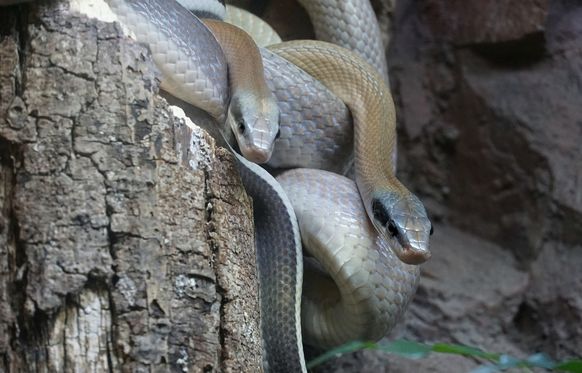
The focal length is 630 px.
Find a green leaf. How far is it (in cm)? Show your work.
Position in the image: (340, 351)
Edge pixels: (305, 364), (375, 343)
Size in the image = √((375 - 305)² + (364 - 343)²) = 73 px
Actual size ≈ 3.0 cm
Depth = focal length × actual size / size in the image = 630 × 3.0 / 73 = 25.9 cm
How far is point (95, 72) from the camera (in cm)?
29.7
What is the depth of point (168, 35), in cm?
33.7
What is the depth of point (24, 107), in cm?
29.0
